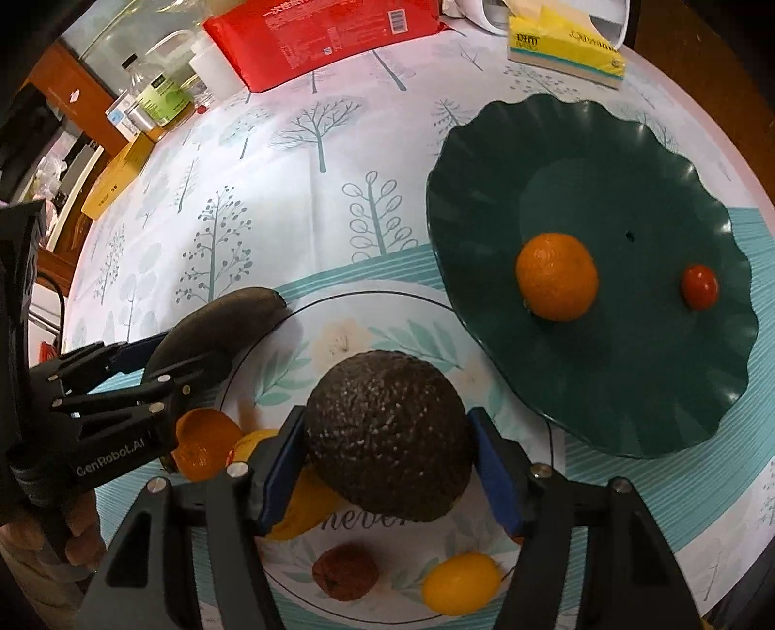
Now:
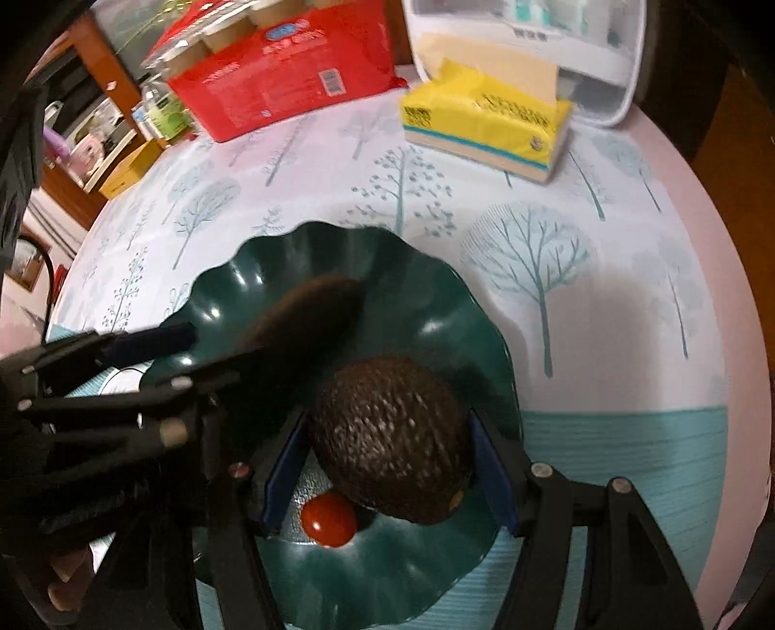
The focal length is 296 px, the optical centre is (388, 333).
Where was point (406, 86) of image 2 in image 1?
[452, 30]
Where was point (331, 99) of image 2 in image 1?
[395, 37]
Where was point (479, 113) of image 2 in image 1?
[575, 41]
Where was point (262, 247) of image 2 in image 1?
[508, 109]
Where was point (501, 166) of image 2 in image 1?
[590, 78]
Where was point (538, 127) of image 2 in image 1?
[611, 52]
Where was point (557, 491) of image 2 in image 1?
on the gripper
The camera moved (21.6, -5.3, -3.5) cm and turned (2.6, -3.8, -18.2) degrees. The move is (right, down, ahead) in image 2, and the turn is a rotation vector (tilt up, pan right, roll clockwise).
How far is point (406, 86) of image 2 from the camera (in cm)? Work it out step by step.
In image 1: (452, 30)
Lens distortion: too large to triangulate
Estimated depth ≈ 29.0 cm
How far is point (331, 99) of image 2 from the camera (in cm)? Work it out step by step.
In image 1: (395, 37)
Lens distortion: too large to triangulate
Estimated depth ≈ 28.7 cm
